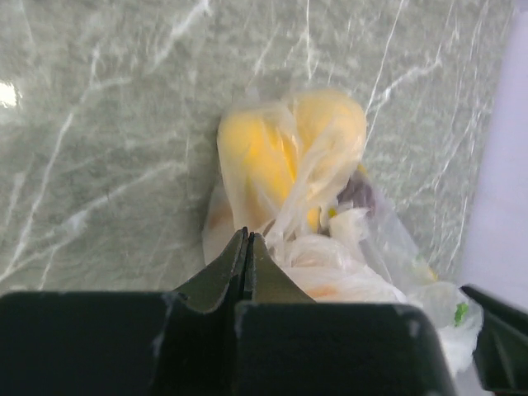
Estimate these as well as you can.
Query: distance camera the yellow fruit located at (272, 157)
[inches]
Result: 10.3 inches.
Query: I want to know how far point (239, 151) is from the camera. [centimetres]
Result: I'd say 25.9 centimetres.
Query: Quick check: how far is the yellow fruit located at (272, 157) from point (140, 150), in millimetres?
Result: It comes to 102 millimetres.
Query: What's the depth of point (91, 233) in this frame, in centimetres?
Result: The camera is 23.4 centimetres from point (91, 233).
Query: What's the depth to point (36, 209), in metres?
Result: Looks like 0.212 metres.
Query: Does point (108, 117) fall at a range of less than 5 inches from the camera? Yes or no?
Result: no
